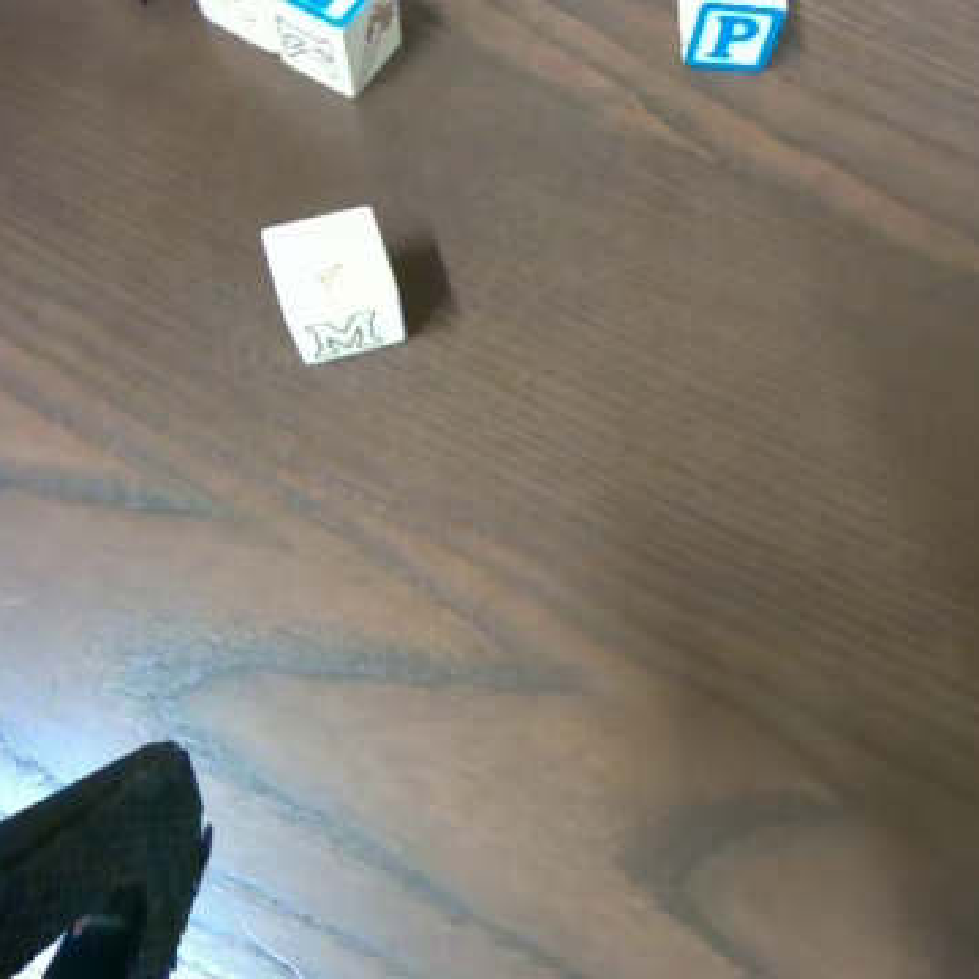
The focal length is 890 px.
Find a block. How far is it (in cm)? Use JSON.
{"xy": [327, 254], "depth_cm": 23.9}
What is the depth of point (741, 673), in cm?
25.1
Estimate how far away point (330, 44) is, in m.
0.268
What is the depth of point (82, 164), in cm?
26.7
